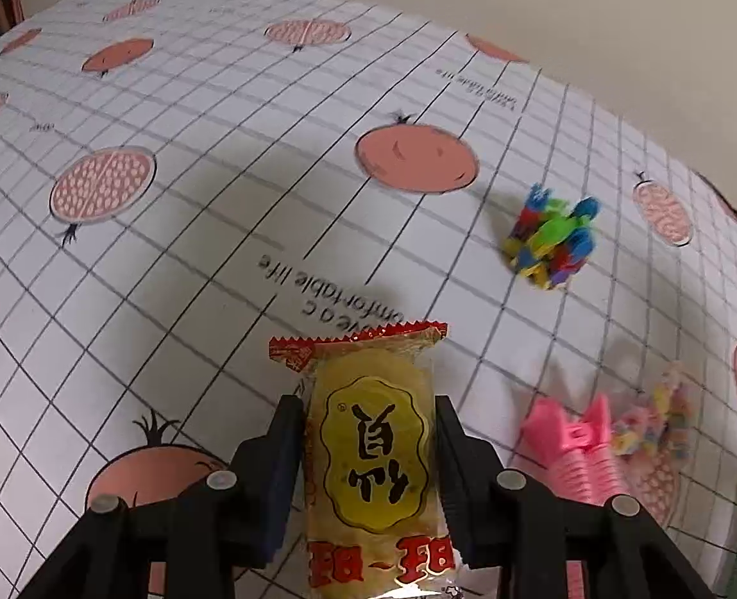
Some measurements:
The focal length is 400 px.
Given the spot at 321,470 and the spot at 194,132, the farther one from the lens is the spot at 194,132.
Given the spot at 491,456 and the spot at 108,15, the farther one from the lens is the spot at 108,15.
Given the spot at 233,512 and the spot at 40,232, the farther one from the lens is the spot at 40,232.
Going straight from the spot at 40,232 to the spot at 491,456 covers 23.5 cm.
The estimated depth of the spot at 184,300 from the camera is 15.4 cm.
